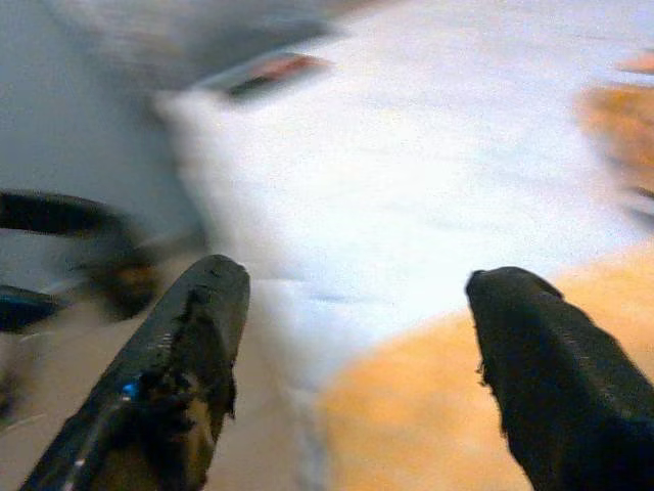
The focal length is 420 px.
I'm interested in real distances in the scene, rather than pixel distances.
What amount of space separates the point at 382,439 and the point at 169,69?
909mm

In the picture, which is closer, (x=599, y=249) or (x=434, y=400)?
(x=434, y=400)

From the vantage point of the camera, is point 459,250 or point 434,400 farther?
point 459,250

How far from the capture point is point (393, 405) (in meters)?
0.263

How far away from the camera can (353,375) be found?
306mm

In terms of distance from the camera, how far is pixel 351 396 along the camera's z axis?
29.6 cm

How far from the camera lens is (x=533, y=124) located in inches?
18.57

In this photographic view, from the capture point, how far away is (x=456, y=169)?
1.476 feet

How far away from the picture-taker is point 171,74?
3.001ft

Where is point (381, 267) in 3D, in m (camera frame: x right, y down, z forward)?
(0.049, 0.023, 0.377)

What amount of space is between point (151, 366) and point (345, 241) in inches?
14.18

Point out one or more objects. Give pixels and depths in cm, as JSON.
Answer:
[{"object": "book", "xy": [272, 73], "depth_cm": 84.2}]

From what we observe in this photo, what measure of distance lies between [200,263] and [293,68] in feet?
2.679

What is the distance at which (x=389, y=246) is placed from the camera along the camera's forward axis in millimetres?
392

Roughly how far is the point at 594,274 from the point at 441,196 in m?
0.158

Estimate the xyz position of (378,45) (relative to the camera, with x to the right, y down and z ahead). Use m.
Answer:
(0.101, -0.388, 0.815)

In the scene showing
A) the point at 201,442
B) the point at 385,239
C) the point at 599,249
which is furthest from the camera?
the point at 385,239

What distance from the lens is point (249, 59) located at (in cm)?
93.7
